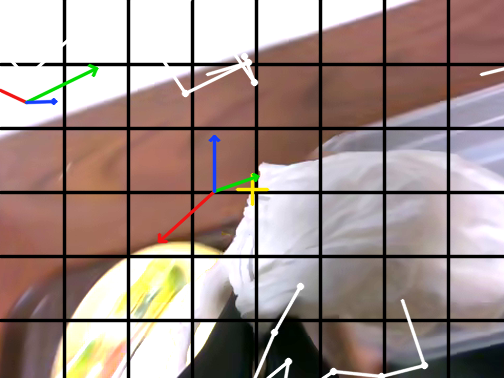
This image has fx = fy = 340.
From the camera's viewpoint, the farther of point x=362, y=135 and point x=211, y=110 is point x=211, y=110.
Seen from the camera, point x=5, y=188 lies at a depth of 41 centimeters.
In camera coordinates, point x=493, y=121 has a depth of 22 centimeters.
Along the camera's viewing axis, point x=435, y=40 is 36 centimeters out.
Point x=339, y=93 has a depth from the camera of 36 centimeters.
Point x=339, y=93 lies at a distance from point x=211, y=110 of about 14 centimeters.
